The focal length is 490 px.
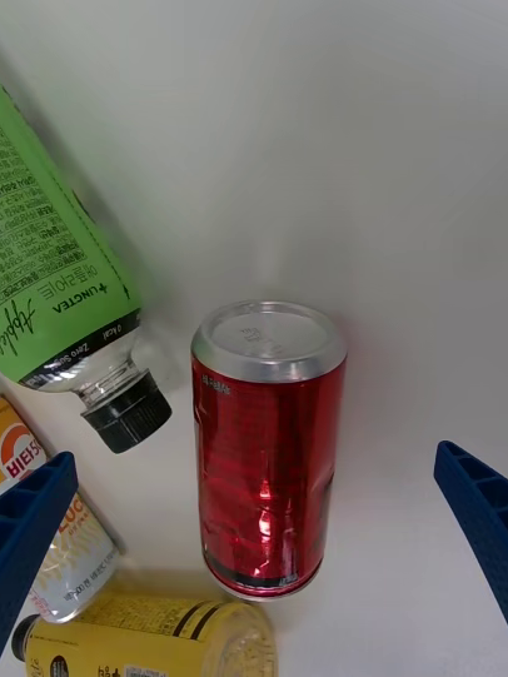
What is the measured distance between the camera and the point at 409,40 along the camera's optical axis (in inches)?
5.31

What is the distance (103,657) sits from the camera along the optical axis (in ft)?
0.907

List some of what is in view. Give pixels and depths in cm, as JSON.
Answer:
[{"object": "red can", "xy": [269, 449], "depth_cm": 15.4}]

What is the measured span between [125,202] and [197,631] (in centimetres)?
21.3

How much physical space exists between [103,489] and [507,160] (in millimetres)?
272

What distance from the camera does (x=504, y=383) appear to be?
16.5cm

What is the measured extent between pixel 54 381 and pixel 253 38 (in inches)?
5.44

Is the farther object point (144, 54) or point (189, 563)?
point (189, 563)

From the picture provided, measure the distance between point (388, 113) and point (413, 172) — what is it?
0.76 inches

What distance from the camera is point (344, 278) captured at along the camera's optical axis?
17.5cm

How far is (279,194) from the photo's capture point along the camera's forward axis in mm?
172

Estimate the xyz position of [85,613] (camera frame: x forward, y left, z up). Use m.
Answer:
(0.310, 0.104, -0.171)

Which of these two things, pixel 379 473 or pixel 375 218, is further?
pixel 379 473

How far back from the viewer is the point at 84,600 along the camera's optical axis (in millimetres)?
284

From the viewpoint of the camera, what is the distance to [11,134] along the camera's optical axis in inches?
6.89

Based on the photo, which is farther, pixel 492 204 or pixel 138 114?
pixel 138 114

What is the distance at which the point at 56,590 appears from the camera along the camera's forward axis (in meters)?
0.280

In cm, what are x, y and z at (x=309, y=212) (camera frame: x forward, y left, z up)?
(17.0, -1.9, 4.4)
